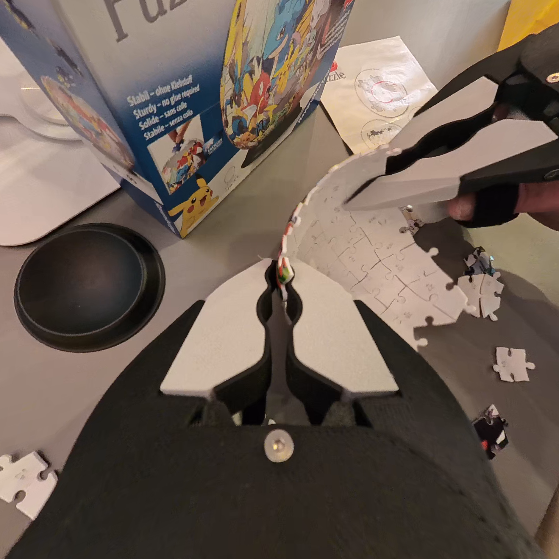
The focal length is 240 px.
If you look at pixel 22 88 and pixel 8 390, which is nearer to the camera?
pixel 8 390

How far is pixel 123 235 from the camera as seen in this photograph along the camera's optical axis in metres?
0.170

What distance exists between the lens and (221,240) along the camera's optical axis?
0.629 ft

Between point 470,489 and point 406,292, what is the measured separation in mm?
152

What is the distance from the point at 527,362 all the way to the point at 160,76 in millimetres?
324

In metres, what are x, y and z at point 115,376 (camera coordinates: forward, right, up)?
(0.158, -0.107, -0.064)

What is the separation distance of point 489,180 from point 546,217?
9.5cm

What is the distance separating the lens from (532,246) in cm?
24.4

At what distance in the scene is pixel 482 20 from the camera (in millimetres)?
326

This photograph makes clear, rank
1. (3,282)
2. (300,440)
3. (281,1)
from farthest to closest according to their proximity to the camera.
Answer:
(3,282), (281,1), (300,440)

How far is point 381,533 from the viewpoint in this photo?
0.127 ft

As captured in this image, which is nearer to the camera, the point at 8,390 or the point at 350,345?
the point at 350,345

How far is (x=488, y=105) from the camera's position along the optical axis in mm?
134

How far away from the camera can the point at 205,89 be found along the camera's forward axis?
0.107m

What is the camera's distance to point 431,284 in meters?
0.179

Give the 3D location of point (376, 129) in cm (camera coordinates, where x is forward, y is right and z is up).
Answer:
(24.6, 10.0, 15.5)

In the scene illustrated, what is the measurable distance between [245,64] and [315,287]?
115mm

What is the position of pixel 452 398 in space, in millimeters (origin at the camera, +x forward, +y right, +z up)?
(61, 44, -30)

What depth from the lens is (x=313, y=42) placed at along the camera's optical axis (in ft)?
0.511

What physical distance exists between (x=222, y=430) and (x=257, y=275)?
6.7 cm

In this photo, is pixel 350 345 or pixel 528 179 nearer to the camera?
pixel 350 345

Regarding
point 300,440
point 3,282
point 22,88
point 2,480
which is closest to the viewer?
point 300,440

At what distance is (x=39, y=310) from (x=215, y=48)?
0.174m
